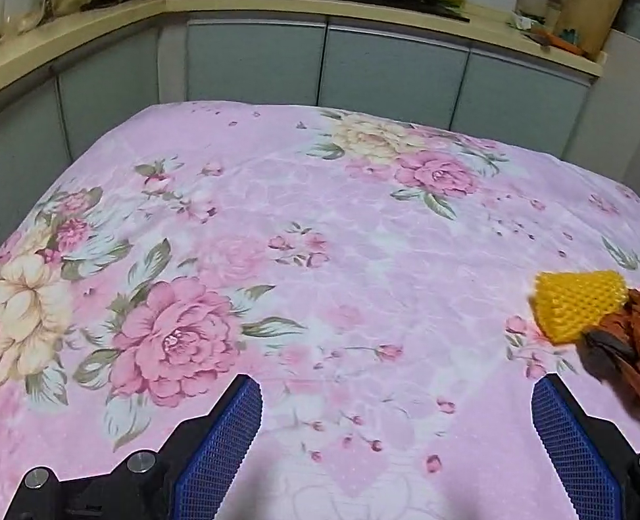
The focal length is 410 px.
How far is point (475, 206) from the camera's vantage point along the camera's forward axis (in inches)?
12.93

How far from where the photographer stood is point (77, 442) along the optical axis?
0.16 m

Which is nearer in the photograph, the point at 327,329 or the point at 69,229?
the point at 327,329

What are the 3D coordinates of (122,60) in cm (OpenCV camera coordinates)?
(-45.8, -43.7, 75.0)

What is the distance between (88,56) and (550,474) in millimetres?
883

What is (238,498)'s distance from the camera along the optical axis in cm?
15.0

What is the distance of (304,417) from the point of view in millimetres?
183

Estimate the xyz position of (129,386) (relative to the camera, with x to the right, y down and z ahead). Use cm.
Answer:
(-10.0, 6.2, 18.5)

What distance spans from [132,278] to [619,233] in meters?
0.43

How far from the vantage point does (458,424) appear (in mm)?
183

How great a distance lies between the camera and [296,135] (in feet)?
1.26

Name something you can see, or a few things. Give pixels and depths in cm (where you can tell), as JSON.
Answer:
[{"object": "yellow foam fruit net", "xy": [575, 304]}, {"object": "pink floral tablecloth", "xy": [289, 248], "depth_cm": 27.1}, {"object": "kitchen counter", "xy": [66, 31]}]

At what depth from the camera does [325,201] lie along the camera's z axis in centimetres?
31.4

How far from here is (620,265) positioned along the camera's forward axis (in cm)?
28.3

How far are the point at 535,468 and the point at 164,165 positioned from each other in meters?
0.35

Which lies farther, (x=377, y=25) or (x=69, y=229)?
(x=377, y=25)

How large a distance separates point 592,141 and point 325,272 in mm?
1029

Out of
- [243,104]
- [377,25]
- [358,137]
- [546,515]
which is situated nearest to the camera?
[546,515]
